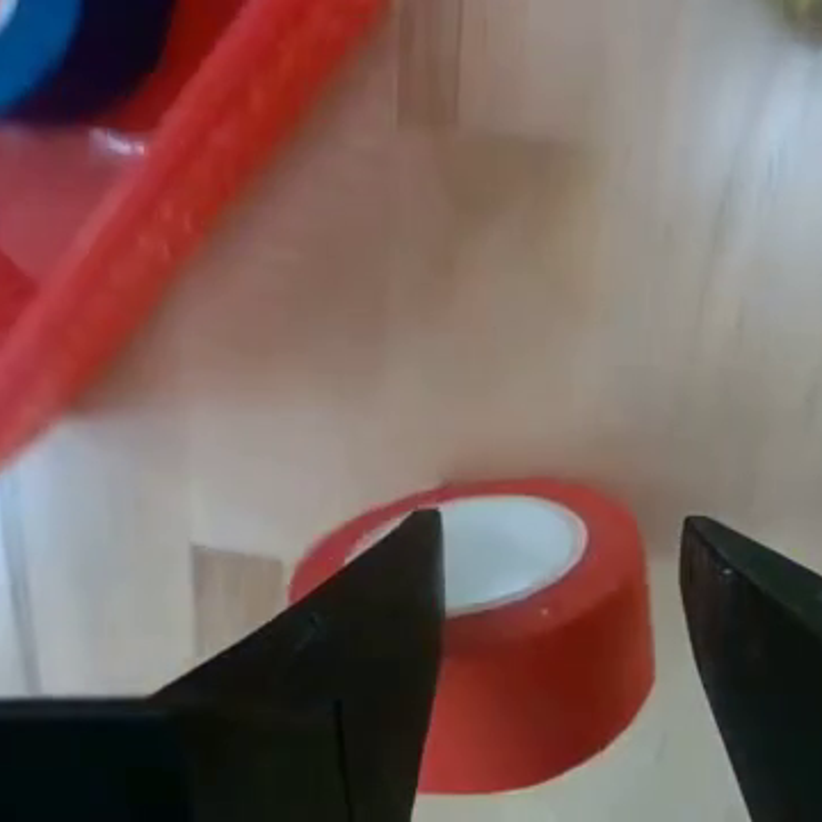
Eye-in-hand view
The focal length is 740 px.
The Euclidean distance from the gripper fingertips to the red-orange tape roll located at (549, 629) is 1.2 cm.
